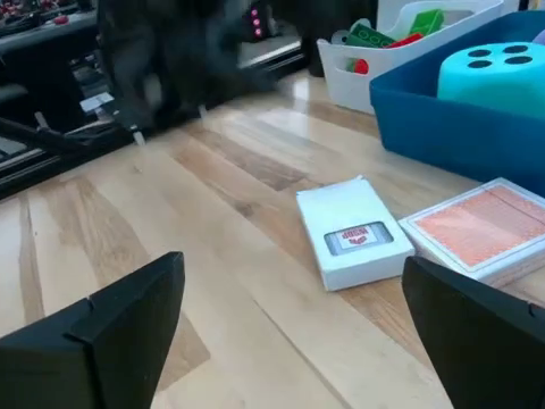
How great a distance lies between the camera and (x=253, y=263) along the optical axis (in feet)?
0.93

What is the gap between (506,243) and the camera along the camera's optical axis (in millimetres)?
227

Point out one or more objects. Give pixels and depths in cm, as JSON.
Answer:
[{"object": "packs", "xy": [357, 233], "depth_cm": 25.9}]

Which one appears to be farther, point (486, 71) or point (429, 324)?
point (486, 71)

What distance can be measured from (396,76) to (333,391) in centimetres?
30.3

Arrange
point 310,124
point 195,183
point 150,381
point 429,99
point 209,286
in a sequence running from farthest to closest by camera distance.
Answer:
point 310,124 > point 195,183 > point 429,99 > point 209,286 > point 150,381

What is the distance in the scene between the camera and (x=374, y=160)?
369 millimetres

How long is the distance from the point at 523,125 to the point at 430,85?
174 mm

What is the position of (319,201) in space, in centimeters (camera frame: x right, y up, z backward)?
(3.7, 0.2, -29.8)

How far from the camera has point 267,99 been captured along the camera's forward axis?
578mm

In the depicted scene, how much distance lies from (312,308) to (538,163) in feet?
0.61

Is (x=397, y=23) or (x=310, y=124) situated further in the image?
(x=397, y=23)

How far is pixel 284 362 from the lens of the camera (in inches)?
8.33

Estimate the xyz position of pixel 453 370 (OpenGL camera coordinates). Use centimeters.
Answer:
(4.1, -3.8, -8.4)

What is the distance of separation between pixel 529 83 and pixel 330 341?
9.04 inches

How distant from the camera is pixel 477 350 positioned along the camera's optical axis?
0.252 feet

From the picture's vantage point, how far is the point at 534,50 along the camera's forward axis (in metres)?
0.29

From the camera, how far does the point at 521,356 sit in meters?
0.07
